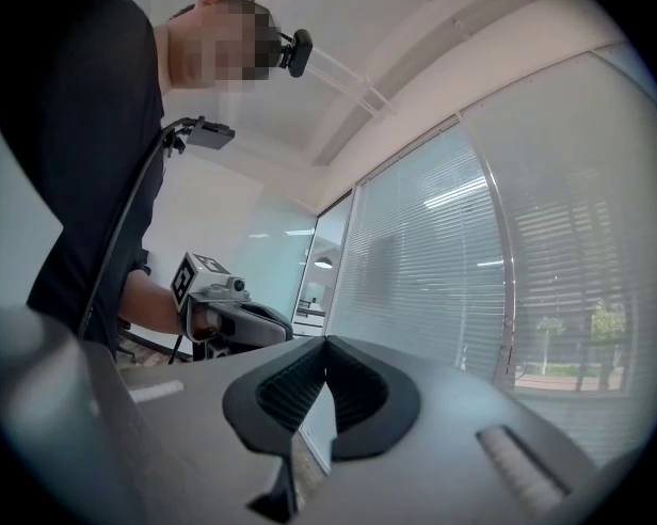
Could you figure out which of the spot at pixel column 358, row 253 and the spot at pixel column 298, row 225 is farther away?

the spot at pixel column 298, row 225

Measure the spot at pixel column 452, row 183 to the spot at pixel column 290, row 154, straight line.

243cm

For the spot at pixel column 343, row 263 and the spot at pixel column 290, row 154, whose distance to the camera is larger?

the spot at pixel column 290, row 154

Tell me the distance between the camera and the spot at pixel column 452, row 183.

62cm

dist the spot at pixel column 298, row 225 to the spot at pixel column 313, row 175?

100cm

